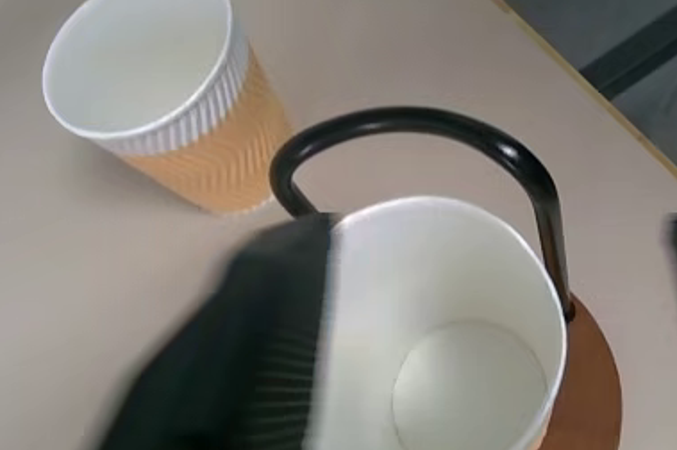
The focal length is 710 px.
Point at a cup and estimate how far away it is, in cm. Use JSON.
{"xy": [150, 72], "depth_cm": 25.4}
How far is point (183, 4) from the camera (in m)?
0.249
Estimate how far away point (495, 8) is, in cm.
31.8
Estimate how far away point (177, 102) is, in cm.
25.0
